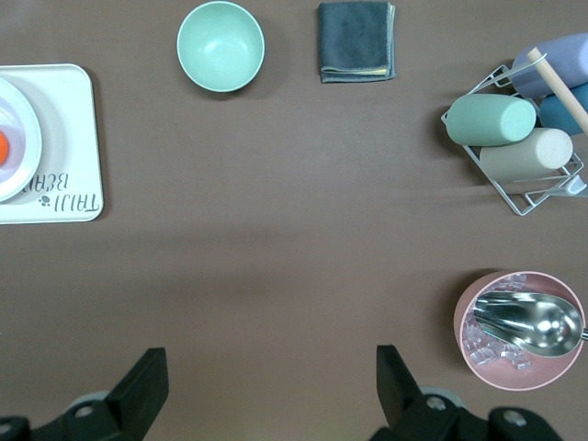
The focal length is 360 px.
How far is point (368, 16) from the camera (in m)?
0.573
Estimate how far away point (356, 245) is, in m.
0.632
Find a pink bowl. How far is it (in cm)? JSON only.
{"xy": [499, 374], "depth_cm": 59.3}
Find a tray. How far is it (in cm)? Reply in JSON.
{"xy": [64, 190], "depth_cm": 62.2}
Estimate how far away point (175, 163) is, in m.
0.617
